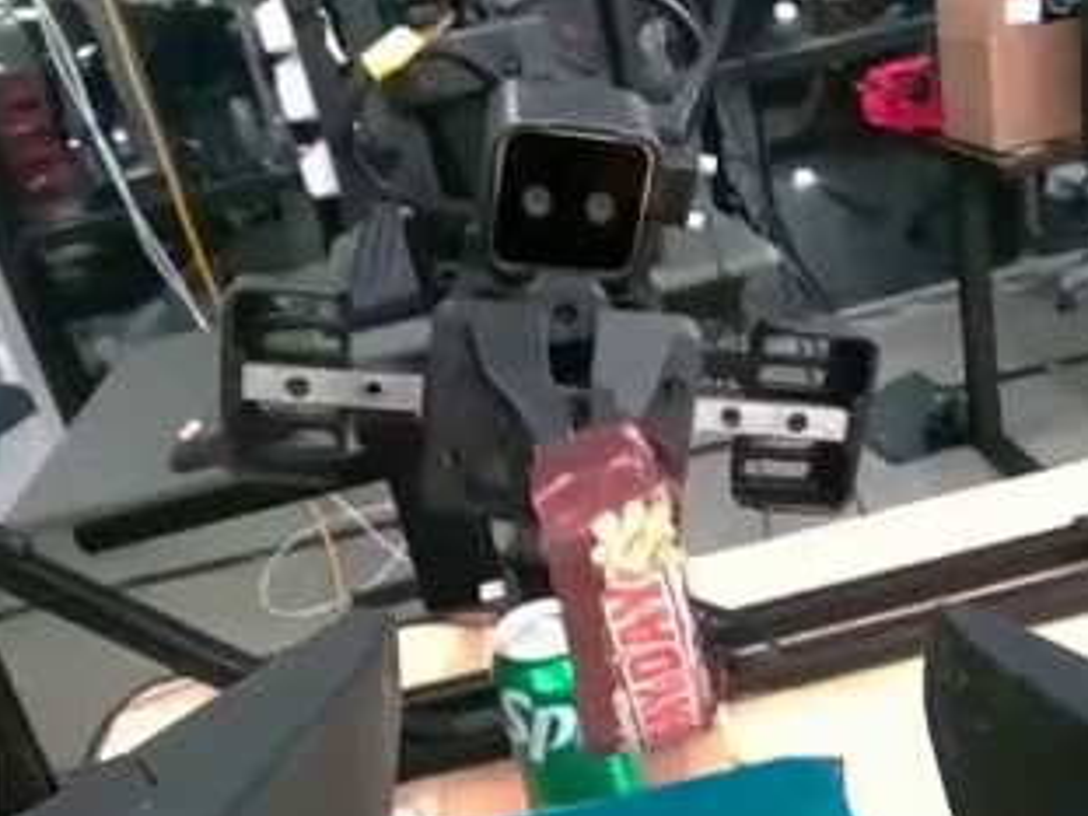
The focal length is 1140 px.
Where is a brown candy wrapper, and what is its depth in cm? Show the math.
Location: (606, 509)
Endpoints: (590, 428), (654, 748)
Span in the image = sqrt((654 - 590)^2 + (748 - 428)^2) = 326 px
Physical span: about 6.5 cm
Depth = focal length * physical span / span in the image = 1140 * 6.5 / 326 = 22.7 cm
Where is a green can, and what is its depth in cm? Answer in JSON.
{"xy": [568, 786], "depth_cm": 57.9}
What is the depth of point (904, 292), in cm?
374.9
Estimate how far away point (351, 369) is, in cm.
31.6
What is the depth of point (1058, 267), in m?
3.554
